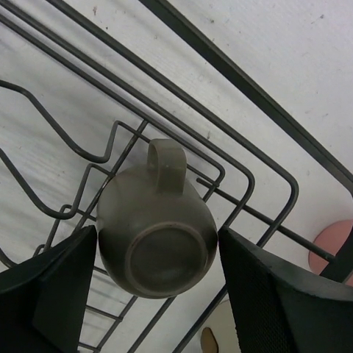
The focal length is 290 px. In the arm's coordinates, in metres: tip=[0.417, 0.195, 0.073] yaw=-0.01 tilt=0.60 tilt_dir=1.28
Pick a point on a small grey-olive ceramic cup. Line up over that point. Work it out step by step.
Small grey-olive ceramic cup: at (155, 220)
Going straight down, the gripper lands at: (154, 215)
Offset right in the picture: about -0.005 m
Offset up in the picture: about 0.012 m
Picture right, in the arm's axes = (cos(yaw), sin(yaw)) = (cos(-0.01), sin(-0.01)) = (1.000, -0.010)
Picture up, in the arm's axes = (-sin(yaw), cos(yaw)) = (0.010, 1.000)
Move = offset right * picture right + offset up * picture up = -0.005 * (1.000, -0.010) + 0.012 * (0.010, 1.000) = (-0.005, 0.012) m
Target = tip + move = (0.417, 0.195) + (-0.005, 0.012) = (0.412, 0.207) m
Length of the move = sqrt((-0.005)^2 + 0.012^2) = 0.013 m
Lined up already (within 0.02 m)? 0.013 < 0.02, so yes
